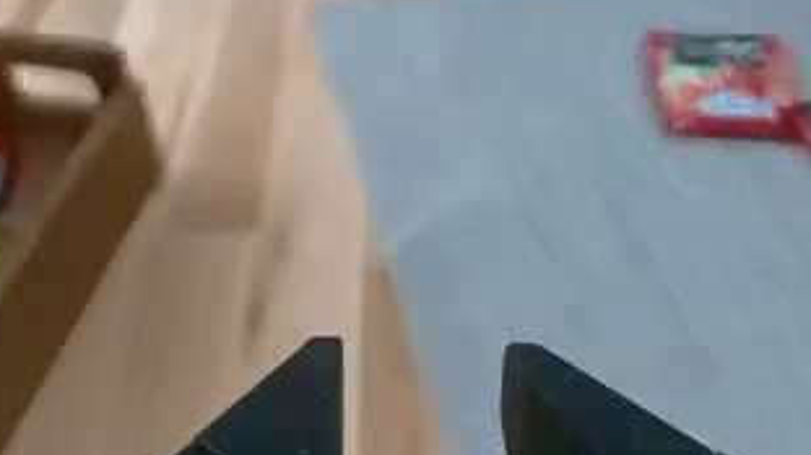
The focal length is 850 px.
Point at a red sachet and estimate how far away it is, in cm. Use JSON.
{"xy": [723, 76], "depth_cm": 39.9}
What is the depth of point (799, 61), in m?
0.413
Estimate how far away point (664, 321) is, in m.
0.308
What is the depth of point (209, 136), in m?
0.391
